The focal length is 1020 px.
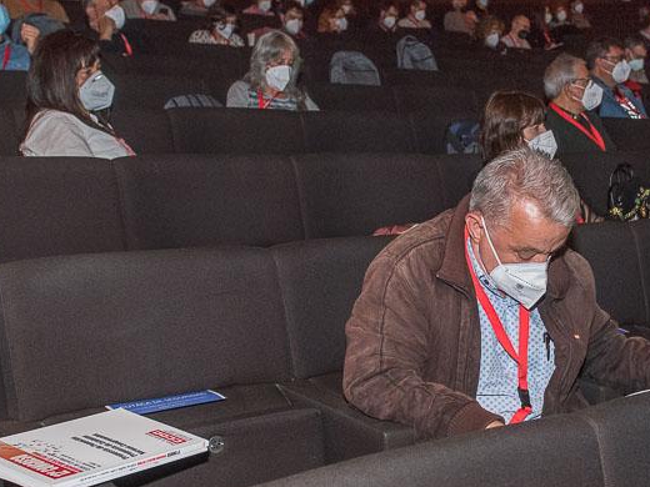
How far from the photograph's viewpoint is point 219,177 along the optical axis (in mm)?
3443

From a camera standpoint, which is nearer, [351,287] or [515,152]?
[515,152]

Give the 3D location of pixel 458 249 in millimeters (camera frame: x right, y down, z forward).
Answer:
(279, 11, 2121)

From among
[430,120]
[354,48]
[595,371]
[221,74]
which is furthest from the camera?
[354,48]

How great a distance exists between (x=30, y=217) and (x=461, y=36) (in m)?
9.42

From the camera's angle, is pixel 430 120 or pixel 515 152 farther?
pixel 430 120

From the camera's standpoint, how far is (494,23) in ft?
35.3

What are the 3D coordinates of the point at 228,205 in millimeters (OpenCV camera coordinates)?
(-310, -124, 3463)

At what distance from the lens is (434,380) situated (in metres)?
2.16

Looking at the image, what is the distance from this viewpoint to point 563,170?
6.59 ft

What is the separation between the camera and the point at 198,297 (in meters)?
2.41

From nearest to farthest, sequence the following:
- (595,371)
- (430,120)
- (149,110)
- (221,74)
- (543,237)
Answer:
(543,237) → (595,371) → (149,110) → (430,120) → (221,74)

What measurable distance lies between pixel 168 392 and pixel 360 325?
514 millimetres

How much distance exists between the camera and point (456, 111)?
232 inches

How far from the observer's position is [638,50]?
756cm

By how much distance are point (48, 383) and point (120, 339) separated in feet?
0.57

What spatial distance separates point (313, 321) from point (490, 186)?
0.68 metres

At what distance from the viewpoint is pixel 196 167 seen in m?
3.41

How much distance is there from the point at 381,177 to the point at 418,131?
4.78 feet

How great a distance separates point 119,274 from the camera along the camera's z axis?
91.2 inches

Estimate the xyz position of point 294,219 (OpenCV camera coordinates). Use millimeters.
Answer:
(-100, -84, 3619)

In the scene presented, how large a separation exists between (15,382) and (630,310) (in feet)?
6.03

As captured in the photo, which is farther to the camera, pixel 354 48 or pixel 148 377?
pixel 354 48
